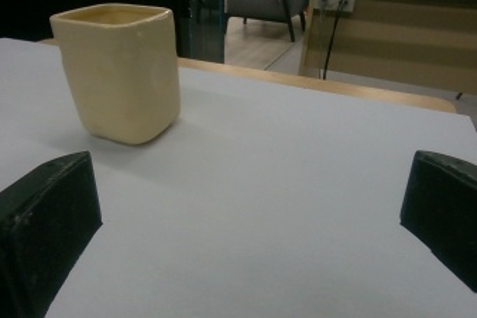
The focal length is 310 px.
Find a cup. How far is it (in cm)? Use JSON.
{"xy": [119, 69], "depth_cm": 25.0}
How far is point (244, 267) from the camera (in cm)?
19.0
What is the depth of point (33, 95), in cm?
40.0
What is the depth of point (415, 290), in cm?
17.6
